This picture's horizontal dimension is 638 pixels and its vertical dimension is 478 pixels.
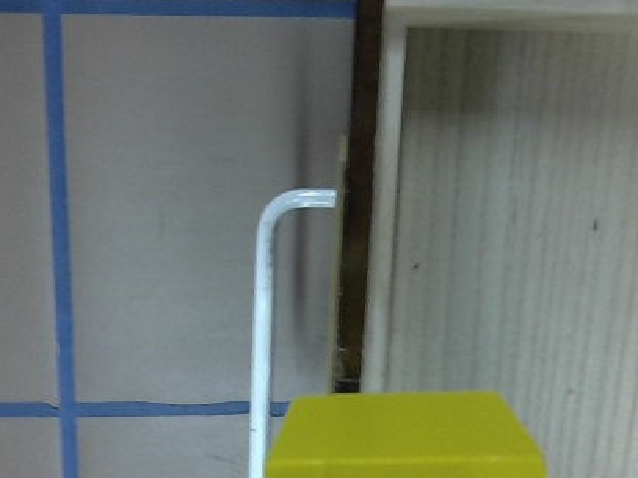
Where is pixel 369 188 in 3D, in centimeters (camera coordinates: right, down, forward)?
(1.7, -1.7, 24.5)

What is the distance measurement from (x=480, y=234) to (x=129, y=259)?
0.726ft

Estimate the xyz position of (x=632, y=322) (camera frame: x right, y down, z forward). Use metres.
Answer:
(0.141, 0.037, 0.322)

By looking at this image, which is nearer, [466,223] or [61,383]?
[466,223]

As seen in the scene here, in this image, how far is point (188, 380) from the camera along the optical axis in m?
0.450

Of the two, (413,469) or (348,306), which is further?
(348,306)

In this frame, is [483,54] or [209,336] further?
[209,336]

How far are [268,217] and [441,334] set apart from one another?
9.4 cm

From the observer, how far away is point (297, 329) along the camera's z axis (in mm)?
447

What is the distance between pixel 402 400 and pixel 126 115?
0.311 m

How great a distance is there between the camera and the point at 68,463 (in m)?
0.455

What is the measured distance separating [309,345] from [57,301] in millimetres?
154

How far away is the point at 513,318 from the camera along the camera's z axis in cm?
32.2

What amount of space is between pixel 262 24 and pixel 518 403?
251mm

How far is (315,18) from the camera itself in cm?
42.2

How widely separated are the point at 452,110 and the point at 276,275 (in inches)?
6.83

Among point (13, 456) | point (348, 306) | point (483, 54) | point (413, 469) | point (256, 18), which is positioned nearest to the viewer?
point (413, 469)

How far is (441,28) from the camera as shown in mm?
306

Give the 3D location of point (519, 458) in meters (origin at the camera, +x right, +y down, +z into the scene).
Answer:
(0.036, 0.039, 0.127)

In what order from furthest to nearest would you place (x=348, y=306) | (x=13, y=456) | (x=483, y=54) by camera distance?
(x=13, y=456), (x=483, y=54), (x=348, y=306)

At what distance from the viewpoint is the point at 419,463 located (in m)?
0.128

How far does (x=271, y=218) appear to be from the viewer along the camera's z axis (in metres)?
0.301

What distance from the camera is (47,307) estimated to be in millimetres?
441
